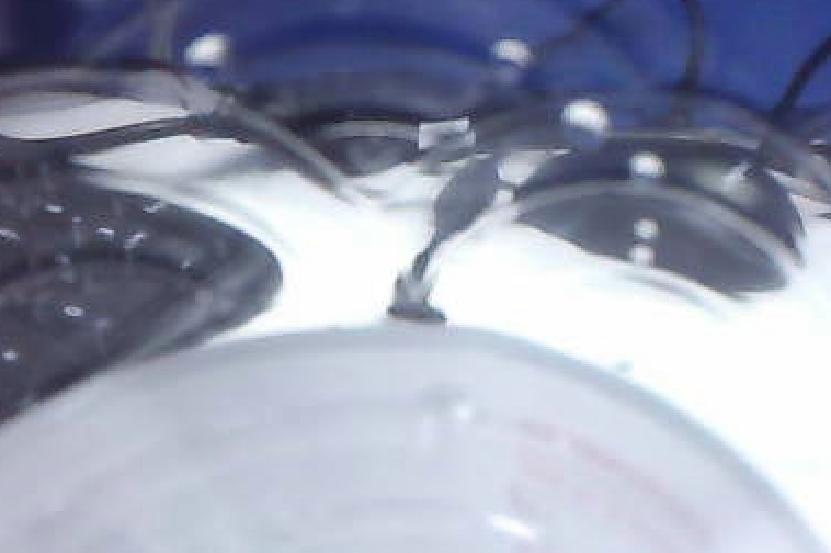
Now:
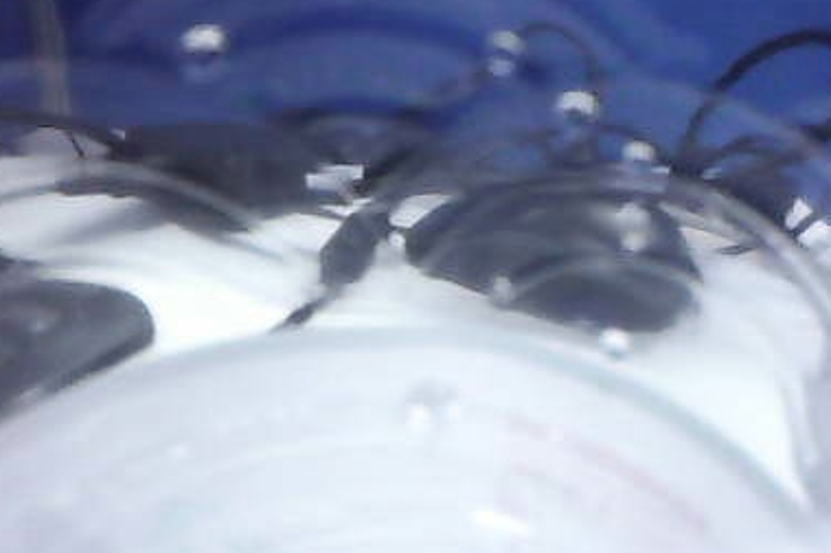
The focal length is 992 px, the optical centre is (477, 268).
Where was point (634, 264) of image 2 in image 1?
[744, 228]
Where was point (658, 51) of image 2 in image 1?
[761, 15]
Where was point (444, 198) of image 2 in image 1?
[550, 154]
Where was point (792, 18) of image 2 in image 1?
out of view
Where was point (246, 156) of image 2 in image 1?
[360, 110]
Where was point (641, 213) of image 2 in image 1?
[752, 179]
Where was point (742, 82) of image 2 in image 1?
out of view
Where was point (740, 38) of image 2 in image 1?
out of view
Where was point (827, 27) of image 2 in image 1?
out of view
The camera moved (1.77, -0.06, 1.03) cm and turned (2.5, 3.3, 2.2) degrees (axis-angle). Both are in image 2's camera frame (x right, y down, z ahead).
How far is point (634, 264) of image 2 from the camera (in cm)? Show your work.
In image 1: (744, 228)
Lens distortion: small
Corrected for the turn = (744, 228) rotated by (-2.5, -3.3, -2.2) degrees = (682, 263)
Parallax in x = 682 - 634 = 48 px
Pixels from centre = 682 - 477 = 205 px
Depth = (focal length * move right - pixels from centre * move ahead) / parallax = (992 * 1.77 - 205 * 1.03) / 48 = (1755.84 - 211.15) / 48 = 1544.69 / 48 = 32.2 cm
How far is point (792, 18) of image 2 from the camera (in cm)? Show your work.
In image 1: out of view, so can't triangulate
Depth by eye: about 51.9 cm
